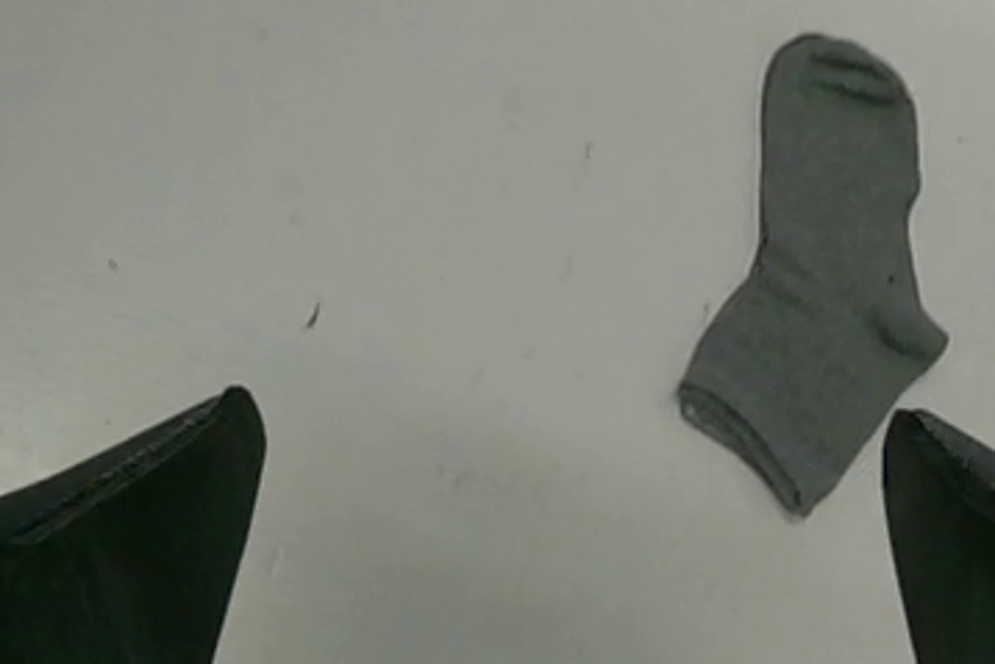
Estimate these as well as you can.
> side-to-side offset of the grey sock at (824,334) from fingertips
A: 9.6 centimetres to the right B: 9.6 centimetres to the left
A: 9.6 centimetres to the right
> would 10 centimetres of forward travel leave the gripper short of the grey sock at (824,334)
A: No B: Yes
B: Yes
